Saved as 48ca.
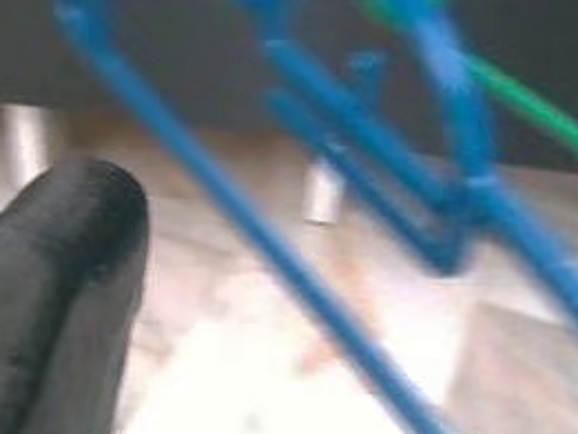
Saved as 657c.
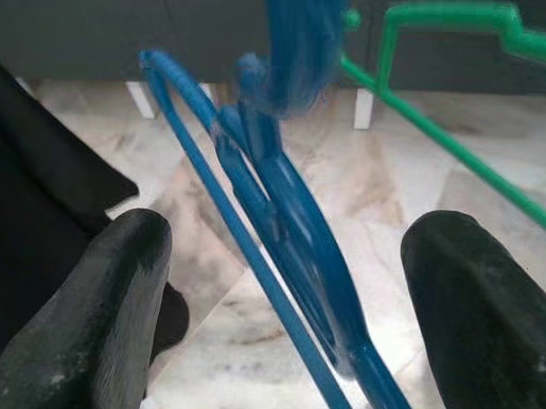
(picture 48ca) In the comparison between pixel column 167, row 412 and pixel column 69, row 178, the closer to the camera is pixel column 69, row 178.
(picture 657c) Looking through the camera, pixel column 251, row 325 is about 84.6 cm away.
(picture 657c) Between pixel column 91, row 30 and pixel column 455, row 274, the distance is 94.4 cm.
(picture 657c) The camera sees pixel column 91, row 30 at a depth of 85.5 cm.
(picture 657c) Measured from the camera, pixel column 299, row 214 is 10.6 cm away.
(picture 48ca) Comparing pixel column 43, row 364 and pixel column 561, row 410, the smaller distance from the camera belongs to pixel column 43, row 364.
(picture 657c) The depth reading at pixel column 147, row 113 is 118.3 cm.
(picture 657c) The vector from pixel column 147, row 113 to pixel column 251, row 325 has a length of 67.1 cm.
